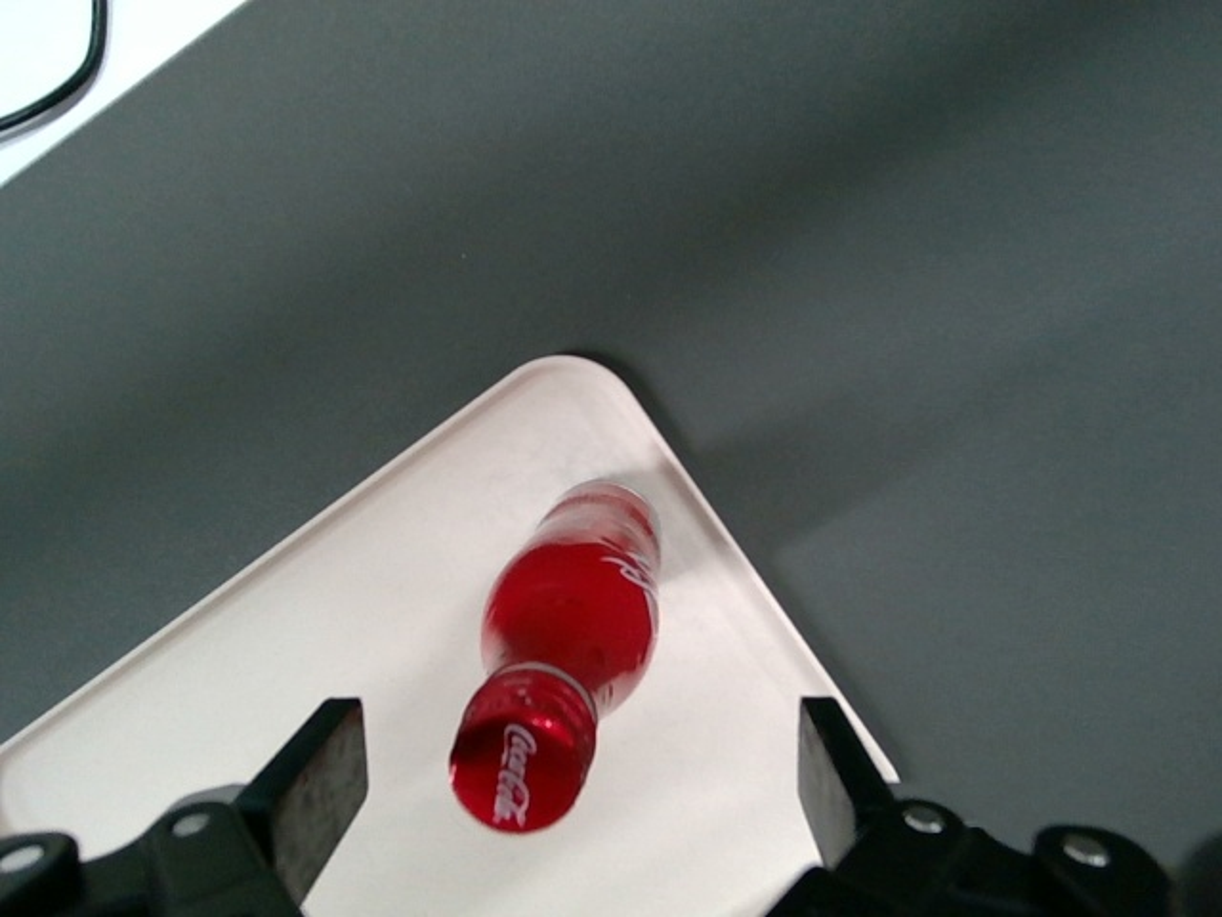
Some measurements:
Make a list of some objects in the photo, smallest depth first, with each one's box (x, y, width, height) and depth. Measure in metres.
red coca-cola bottle: [451, 481, 210, 352], 0.182 m
white plastic tray: [0, 357, 840, 560], 0.329 m

